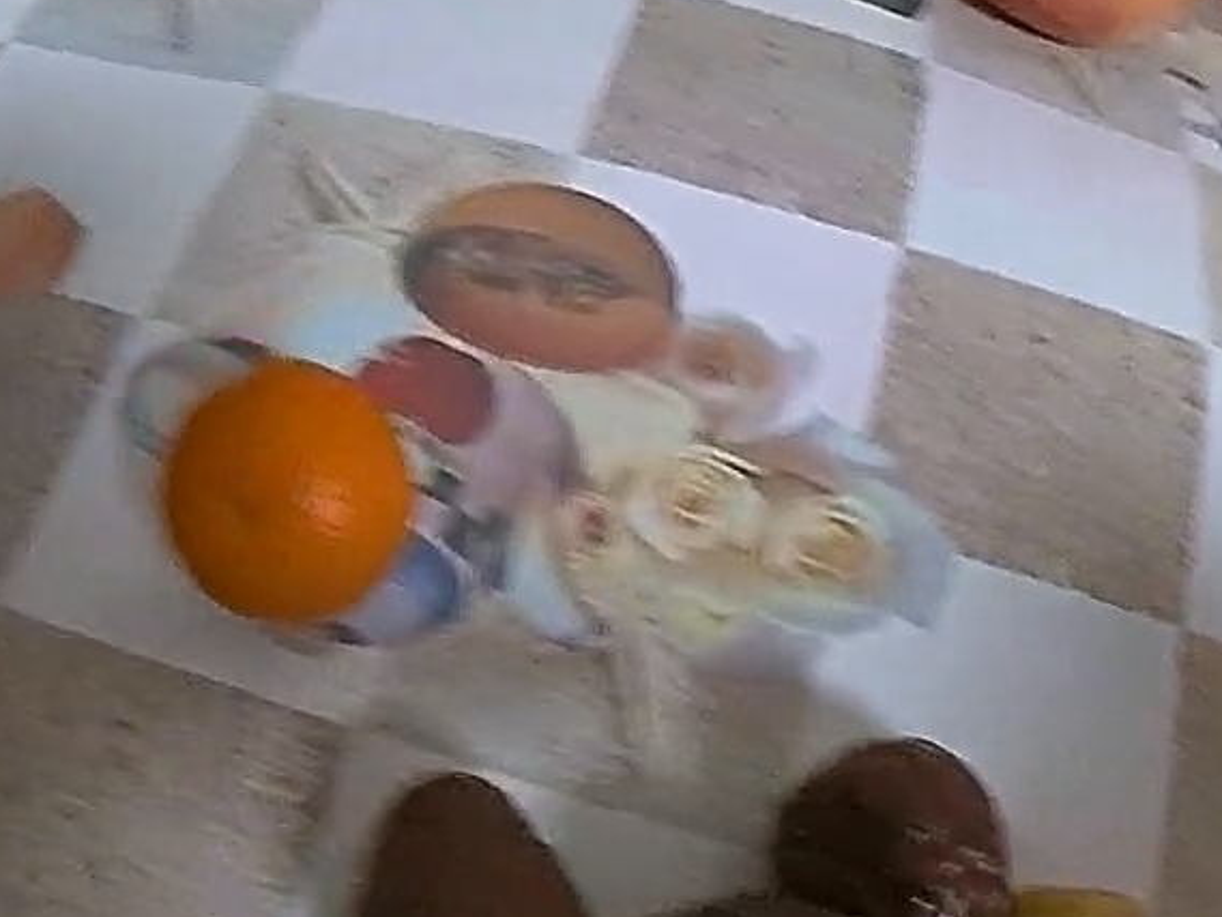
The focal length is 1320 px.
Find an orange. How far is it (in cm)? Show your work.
Location: (288, 497)
Edge pixels: (197, 405), (375, 583)
Apparent span = sqrt((375 - 197)^2 + (583 - 405)^2) = 252 px
Real span: about 3.7 cm
Distance from the camera = focal length * real span / apparent span = 1320 * 3.7 / 252 = 19.4 cm
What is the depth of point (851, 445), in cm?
22.7
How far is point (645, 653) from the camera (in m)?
0.211
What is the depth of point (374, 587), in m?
0.199
